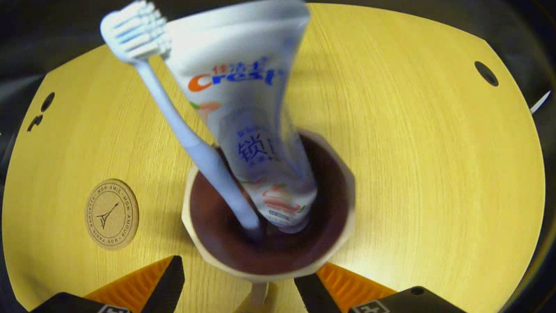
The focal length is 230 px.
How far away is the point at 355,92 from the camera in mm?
214

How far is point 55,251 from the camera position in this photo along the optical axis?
0.170 metres

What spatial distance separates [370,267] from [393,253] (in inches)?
0.97

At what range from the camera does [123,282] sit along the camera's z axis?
0.258 feet

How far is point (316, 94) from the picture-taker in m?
0.216

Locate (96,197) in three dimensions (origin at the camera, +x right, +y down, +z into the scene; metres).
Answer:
(-0.211, 0.057, 0.196)

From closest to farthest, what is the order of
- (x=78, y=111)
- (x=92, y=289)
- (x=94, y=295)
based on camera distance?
(x=94, y=295), (x=92, y=289), (x=78, y=111)

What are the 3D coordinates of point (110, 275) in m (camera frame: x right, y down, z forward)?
(-0.180, 0.156, 0.164)

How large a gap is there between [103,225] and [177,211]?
104 mm

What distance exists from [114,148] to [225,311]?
241mm

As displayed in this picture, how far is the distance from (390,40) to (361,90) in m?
0.123

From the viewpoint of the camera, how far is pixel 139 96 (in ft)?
0.787

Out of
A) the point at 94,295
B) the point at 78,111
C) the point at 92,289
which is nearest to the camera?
the point at 94,295

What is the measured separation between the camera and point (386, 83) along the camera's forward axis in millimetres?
215

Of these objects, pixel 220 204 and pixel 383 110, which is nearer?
pixel 220 204

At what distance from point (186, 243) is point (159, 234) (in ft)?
0.102

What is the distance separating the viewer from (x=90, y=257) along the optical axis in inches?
6.73

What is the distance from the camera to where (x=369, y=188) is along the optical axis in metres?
0.182

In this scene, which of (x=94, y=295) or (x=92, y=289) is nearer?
(x=94, y=295)

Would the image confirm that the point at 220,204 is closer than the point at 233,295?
Yes

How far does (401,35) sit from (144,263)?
0.454 m

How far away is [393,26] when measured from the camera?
0.817 ft

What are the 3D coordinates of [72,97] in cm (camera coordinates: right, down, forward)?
(-36.4, -13.1, 26.4)
